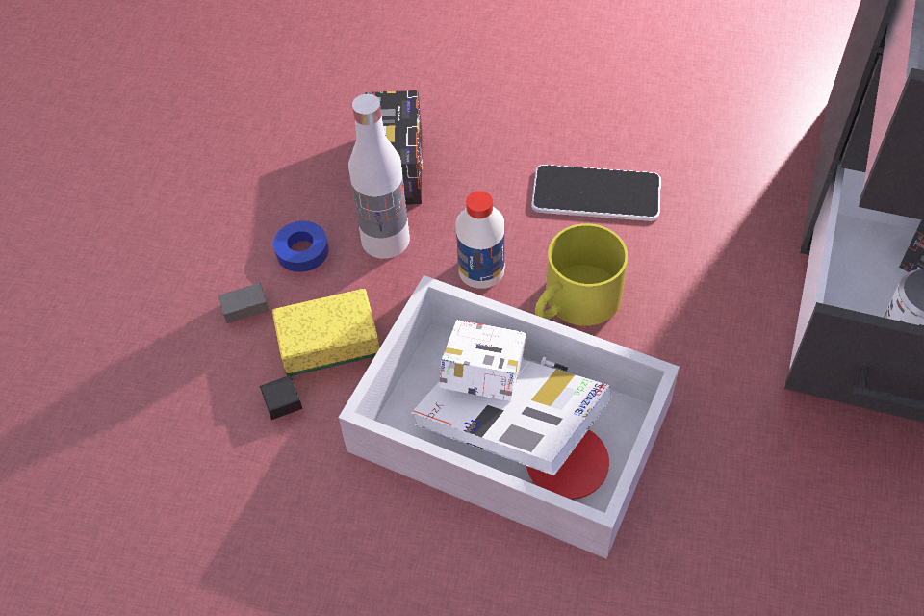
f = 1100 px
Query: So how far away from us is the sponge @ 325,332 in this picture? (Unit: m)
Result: 1.237m
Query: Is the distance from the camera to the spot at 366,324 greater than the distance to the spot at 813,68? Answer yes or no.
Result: no
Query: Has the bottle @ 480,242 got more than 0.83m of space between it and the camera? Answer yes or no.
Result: yes
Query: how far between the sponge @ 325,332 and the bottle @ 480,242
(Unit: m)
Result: 0.202m
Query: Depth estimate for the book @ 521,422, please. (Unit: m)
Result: 1.131m
